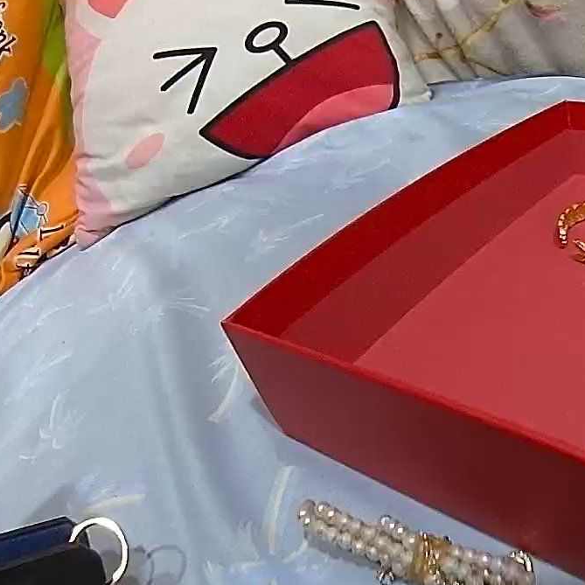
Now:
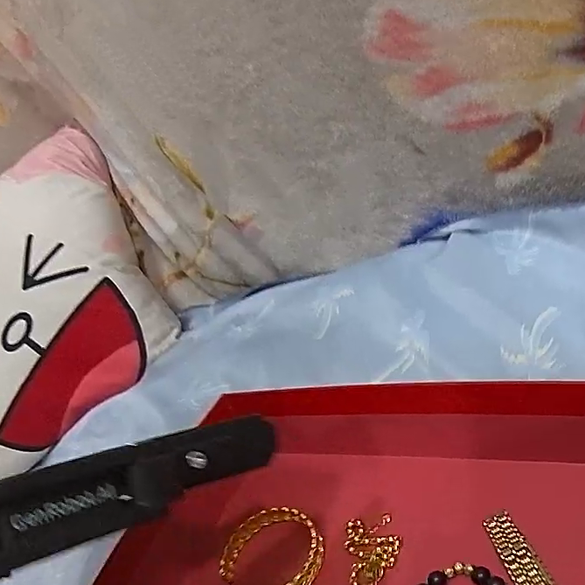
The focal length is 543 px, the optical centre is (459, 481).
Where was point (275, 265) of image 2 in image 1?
[561, 60]
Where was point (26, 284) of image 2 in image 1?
[289, 0]
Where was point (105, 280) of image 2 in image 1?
[372, 22]
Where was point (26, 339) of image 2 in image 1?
[275, 46]
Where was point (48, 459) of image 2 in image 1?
[256, 169]
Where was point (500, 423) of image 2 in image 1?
out of view
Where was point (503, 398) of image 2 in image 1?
out of view
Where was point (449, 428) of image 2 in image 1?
out of view
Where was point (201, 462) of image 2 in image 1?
moved
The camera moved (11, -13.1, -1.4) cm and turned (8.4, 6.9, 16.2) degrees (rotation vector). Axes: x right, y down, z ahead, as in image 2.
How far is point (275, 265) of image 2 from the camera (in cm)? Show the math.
In image 1: (561, 60)
Lens distortion: too large to triangulate
Depth by eye ≈ 44.5 cm
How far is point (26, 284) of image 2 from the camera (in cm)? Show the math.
In image 1: (289, 0)
Lens distortion: too large to triangulate
Depth by eye ≈ 36.7 cm
